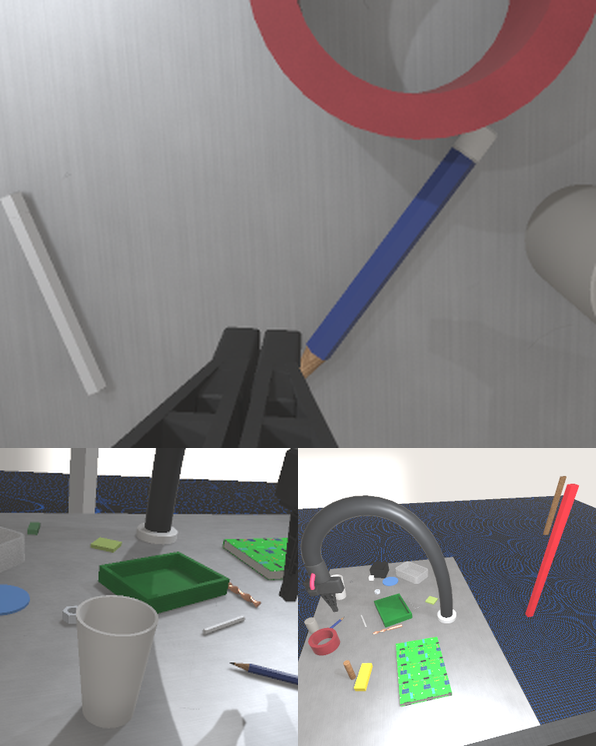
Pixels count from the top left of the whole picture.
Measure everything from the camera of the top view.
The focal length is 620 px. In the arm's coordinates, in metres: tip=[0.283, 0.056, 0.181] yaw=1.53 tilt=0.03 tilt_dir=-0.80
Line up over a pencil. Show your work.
Pencil: pixel (396, 246)
Where the gripper would land: (288, 255)
Gap right in the image ~ 0.040 m
Gap up in the image ~ 0.009 m
Image right, in the arm's axes = (cos(yaw), sin(yaw)) = (cos(1.53), sin(1.53)) = (0.041, 0.999)
Image up, in the arm's axes = (-sin(yaw), cos(yaw)) = (-0.999, 0.041)
Move = gap right * image right + gap up * image up = 0.040 * (0.041, 0.999) + 0.009 * (-0.999, 0.041) = (-0.007, 0.040) m
New position = tip + move = (0.283, 0.056) + (-0.007, 0.040) = (0.276, 0.096) m
Length of the move = sqrt((-0.007)**2 + 0.040**2) = 0.041 m
Lined up before moving (within 0.02 m)? 0.041 >= 0.02, so no
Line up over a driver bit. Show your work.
Driver bit: pixel (52, 293)
Where the gripper would land: (288, 255)
Gap right in the image ~ -0.089 m
Gap up in the image ~ -0.018 m
Image right, in the arm's axes = (cos(yaw), sin(yaw)) = (cos(1.53), sin(1.53)) = (0.041, 0.999)
Image up, in the arm's axes = (-sin(yaw), cos(yaw)) = (-0.999, 0.041)
Move = gap right * image right + gap up * image up = -0.089 * (0.041, 0.999) + (-0.018) * (-0.999, 0.041) = (0.014, -0.090) m
New position = tip + move = (0.283, 0.056) + (0.014, -0.090) = (0.297, -0.034) m
Length of the move = sqrt(0.014**2 + (-0.090)**2) = 0.091 m
Lined up before moving (within 0.02 m)? 0.091 >= 0.02, so no
